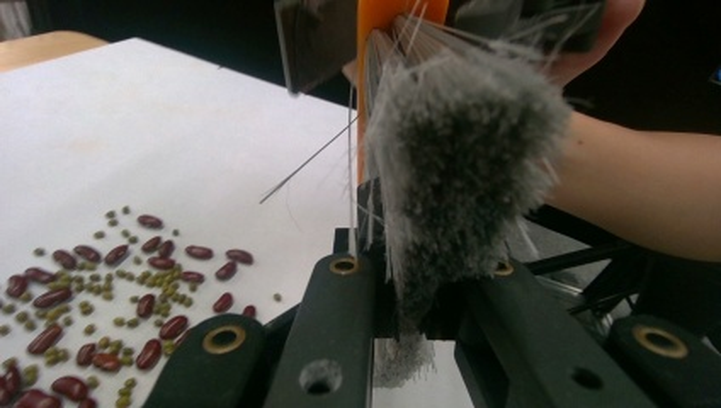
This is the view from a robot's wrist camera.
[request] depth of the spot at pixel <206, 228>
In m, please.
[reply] 0.263
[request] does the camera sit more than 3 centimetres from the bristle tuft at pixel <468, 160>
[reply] Yes
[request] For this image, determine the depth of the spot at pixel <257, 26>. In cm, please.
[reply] 81.9
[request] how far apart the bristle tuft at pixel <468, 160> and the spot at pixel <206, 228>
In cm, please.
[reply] 24.3
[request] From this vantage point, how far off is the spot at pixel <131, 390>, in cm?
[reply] 17.2
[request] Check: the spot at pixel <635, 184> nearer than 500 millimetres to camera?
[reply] Yes
